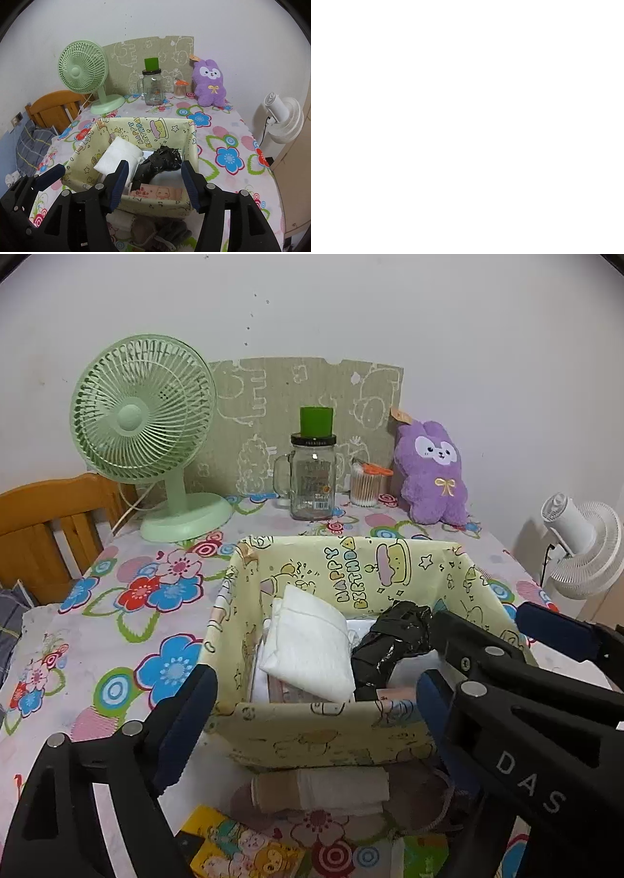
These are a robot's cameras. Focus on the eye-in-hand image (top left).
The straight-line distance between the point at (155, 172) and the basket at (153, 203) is 10.2 centimeters.
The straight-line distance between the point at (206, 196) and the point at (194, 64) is 51.6 centimeters.
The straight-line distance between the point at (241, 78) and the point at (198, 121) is 40.5 centimeters.
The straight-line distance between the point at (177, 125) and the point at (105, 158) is 14.7 centimeters.
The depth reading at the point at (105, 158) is 20.4 centimeters.
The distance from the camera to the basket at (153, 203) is 10.6 centimeters.
